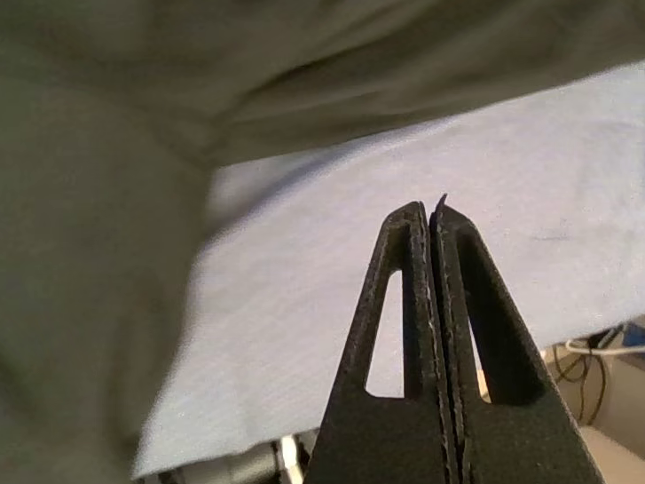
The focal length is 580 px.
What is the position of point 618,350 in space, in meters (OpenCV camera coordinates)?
(0.695, 0.253, 1.292)

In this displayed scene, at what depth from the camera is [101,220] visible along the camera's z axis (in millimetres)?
182

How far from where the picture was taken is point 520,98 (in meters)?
0.282

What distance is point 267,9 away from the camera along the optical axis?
0.631ft

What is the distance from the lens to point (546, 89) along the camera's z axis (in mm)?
266

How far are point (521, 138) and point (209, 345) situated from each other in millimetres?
184

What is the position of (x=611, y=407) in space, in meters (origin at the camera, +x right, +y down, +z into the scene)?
(0.682, 0.389, 1.300)

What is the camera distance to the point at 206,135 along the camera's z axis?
7.49 inches

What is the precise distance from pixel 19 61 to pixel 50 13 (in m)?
0.016

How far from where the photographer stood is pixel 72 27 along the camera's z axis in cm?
16.7

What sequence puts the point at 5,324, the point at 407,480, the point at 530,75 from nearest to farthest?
the point at 407,480 → the point at 5,324 → the point at 530,75

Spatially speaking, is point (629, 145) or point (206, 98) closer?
point (206, 98)

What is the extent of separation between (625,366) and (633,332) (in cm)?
8.3

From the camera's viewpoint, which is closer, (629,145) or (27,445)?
(27,445)

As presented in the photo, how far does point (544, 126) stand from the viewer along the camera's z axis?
29.8cm

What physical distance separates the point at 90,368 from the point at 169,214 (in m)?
0.059

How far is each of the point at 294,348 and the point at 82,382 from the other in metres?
0.095

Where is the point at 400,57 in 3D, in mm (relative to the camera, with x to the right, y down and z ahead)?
(31, -71, 222)

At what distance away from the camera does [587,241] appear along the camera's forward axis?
35.0 centimetres

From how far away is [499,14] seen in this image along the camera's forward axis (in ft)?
0.797

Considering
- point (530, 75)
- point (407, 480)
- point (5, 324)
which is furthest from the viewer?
point (530, 75)

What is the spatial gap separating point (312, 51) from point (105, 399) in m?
0.140

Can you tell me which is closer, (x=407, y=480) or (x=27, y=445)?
(x=407, y=480)
